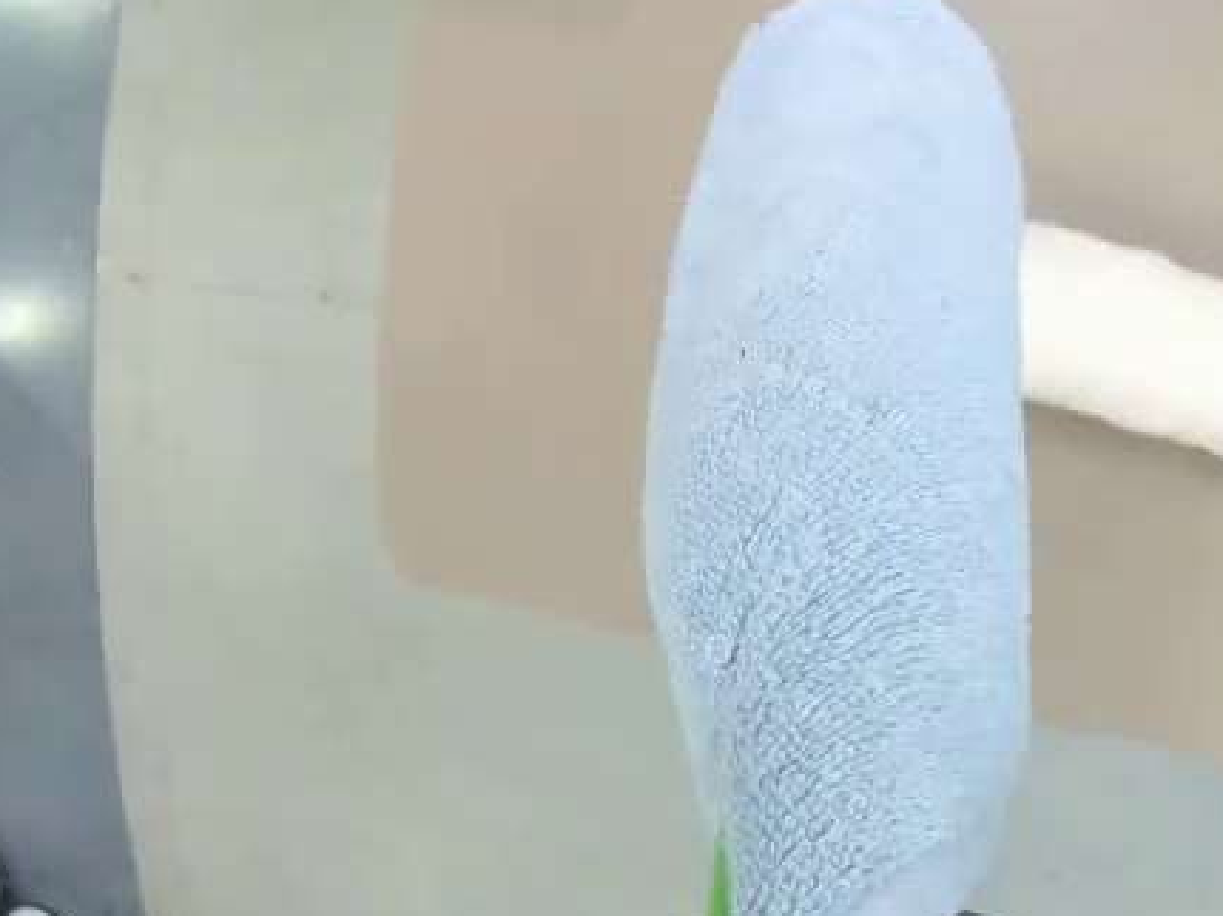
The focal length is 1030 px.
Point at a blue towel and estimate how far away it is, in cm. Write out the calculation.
Position in the image: (837, 513)
Opposite edges: (654, 598), (1029, 591)
Size in pixels = sqrt((1029 - 654)**2 + (598 - 591)**2) = 375 px
Physical size ~ 4.9 cm
Distance = focal length * physical size / size in pixels = 1030 * 4.9 / 375 = 13.5 cm
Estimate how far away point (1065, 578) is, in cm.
53.7
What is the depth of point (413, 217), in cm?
53.4
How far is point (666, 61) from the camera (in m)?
0.482
